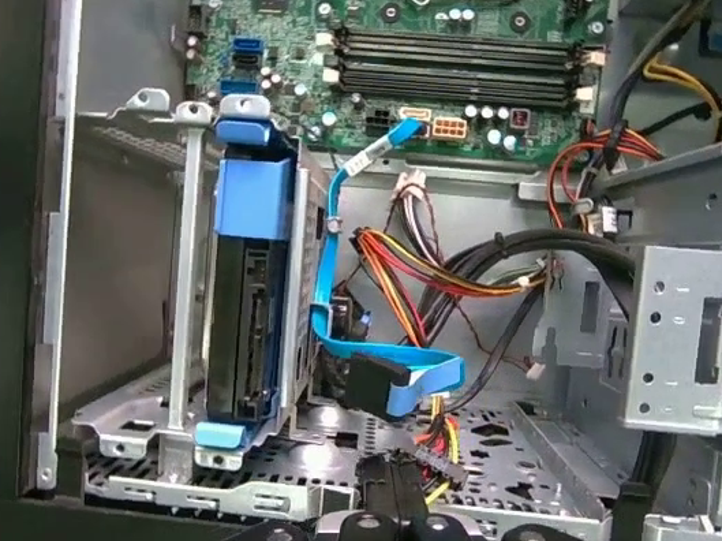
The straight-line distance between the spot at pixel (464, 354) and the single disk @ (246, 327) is 0.180 m.
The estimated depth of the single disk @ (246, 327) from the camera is 0.191 m.
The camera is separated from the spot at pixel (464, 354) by 0.335 m.
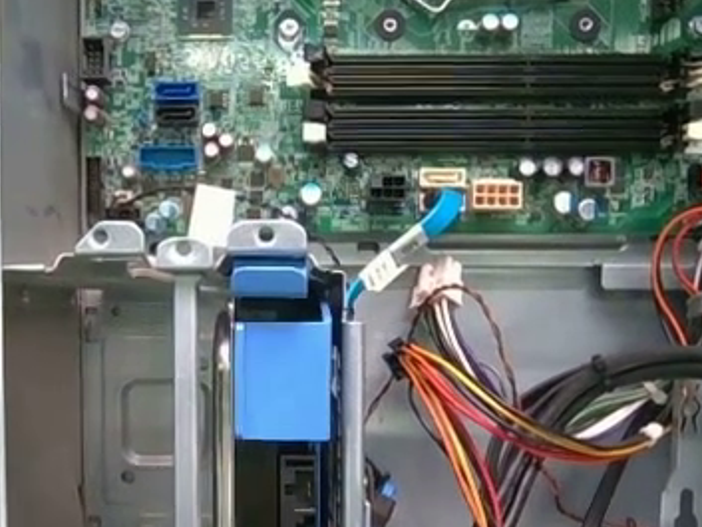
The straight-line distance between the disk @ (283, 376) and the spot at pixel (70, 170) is 0.170 m.
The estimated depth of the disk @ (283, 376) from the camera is 0.171 m.
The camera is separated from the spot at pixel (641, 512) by 0.330 m.
